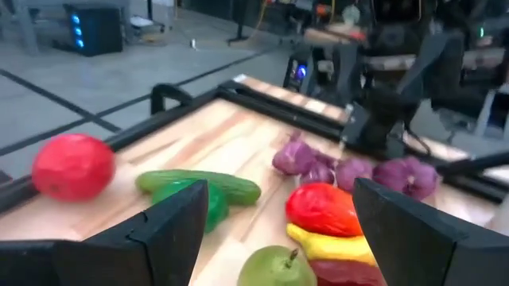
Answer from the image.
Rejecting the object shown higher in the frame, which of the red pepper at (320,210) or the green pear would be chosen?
The green pear.
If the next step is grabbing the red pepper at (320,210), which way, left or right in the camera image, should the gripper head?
Right.
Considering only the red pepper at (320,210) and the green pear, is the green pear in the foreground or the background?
The foreground.
